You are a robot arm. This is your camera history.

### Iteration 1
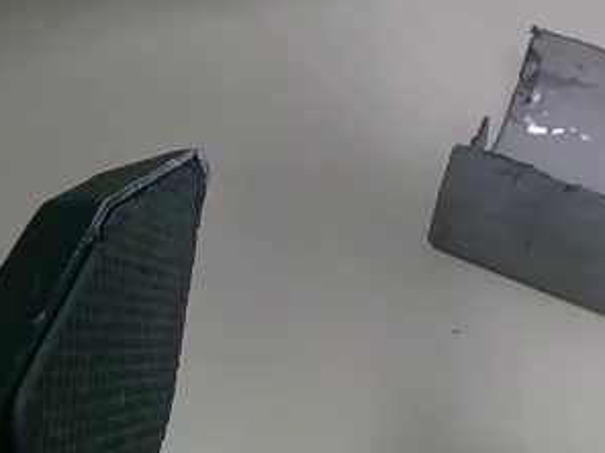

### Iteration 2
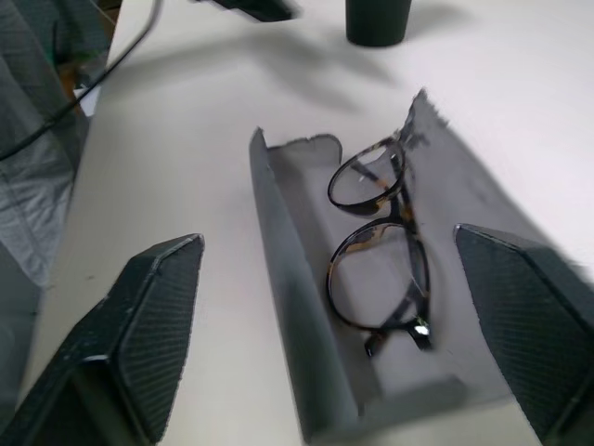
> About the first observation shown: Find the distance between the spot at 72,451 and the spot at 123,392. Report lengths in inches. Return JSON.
{"estimate_in": 0.4}
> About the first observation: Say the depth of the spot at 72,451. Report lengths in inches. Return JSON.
{"estimate_in": 2.7}
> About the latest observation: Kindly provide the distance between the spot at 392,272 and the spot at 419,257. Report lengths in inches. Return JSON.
{"estimate_in": 0.7}
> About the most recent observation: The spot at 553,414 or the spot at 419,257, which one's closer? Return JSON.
{"estimate": "spot at 553,414"}
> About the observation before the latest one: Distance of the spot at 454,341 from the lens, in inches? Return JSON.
{"estimate_in": 9.4}
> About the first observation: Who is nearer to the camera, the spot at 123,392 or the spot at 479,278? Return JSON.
{"estimate": "spot at 123,392"}
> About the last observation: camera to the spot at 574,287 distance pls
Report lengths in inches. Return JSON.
{"estimate_in": 2.5}
